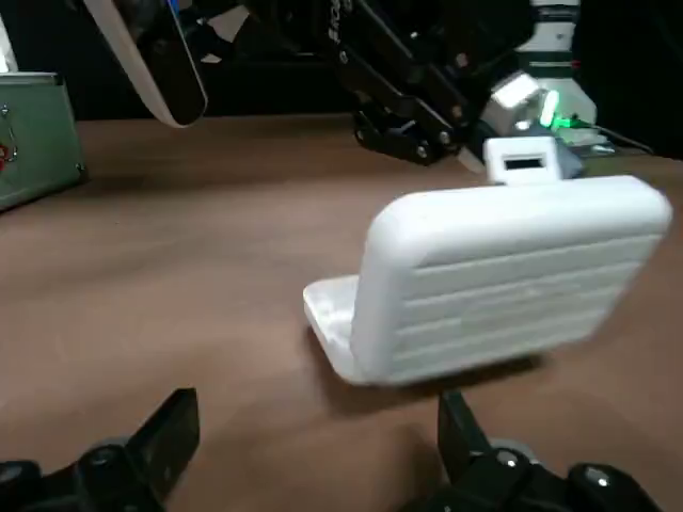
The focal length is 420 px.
Depth reading at point [324, 373]? Answer in cm. 18.9cm
Does point [466, 125] sit beyond the 10cm mark from the camera? yes
How far back is point [629, 136] relative to the lid at [511, 277], as seen by the camera? Answer in cm. 55.8cm
What is the Euclidean distance between point [57, 92] and the lid at [511, 277]? Answer in cm. 51.4cm
If you measured from the camera, would point [231, 374] or point [297, 113] be closer? point [231, 374]
Quick one: depth of point [57, 92]? Answer in cm. 44.3cm
What depth does the camera see point [388, 363] at? Answer in cm. 14.2cm
